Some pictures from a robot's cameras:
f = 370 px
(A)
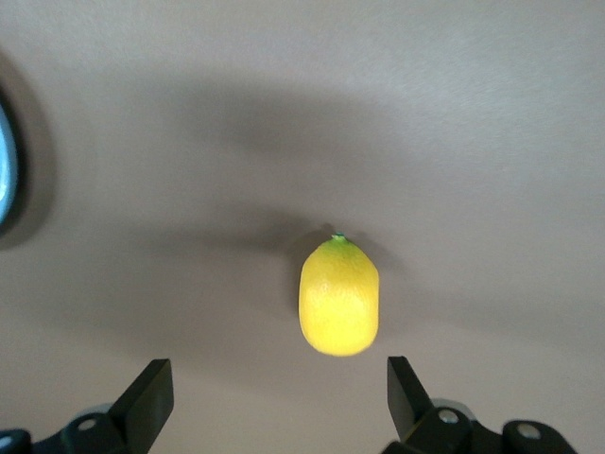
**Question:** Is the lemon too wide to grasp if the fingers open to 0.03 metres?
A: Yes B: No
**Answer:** A: Yes

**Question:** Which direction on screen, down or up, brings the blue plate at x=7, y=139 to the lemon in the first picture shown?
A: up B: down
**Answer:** B: down

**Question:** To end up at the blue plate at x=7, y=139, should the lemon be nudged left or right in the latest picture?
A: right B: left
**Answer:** B: left

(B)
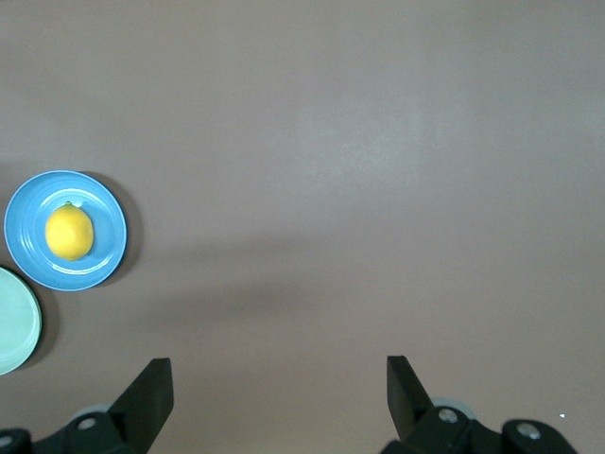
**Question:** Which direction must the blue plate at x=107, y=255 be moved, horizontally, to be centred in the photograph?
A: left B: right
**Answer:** B: right

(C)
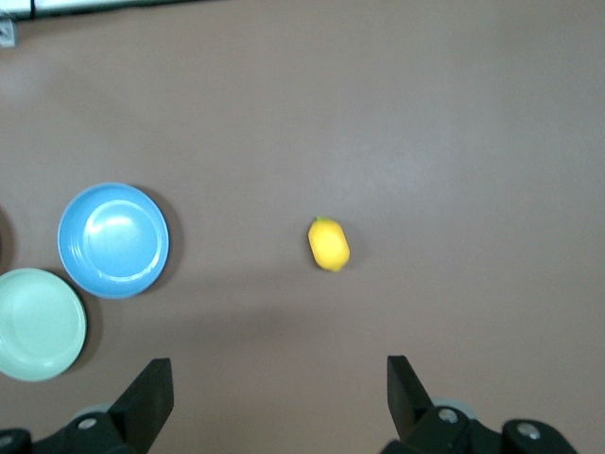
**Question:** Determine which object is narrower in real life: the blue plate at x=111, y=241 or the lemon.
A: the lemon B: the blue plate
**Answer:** A: the lemon

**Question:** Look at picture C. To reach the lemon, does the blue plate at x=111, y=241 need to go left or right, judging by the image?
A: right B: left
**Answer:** A: right

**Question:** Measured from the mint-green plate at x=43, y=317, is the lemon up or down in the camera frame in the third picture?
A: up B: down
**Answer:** A: up

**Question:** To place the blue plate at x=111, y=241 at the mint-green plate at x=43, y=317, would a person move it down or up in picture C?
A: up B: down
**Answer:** B: down

